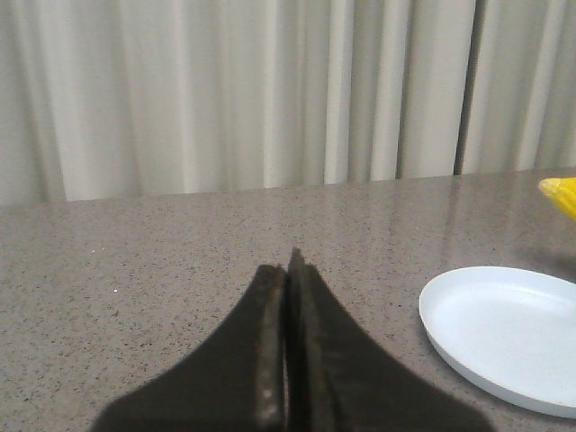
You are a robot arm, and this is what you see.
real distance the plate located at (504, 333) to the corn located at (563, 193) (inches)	6.1
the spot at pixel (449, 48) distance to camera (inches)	28.7
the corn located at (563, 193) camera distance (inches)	17.2
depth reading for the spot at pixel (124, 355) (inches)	14.5
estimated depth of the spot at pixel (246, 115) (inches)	28.3
